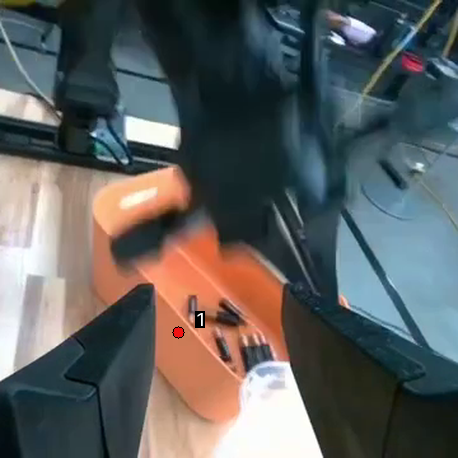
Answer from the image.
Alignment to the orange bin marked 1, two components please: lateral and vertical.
left 1.8 cm and down 16.4 cm
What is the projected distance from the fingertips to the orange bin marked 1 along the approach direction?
22.4 cm
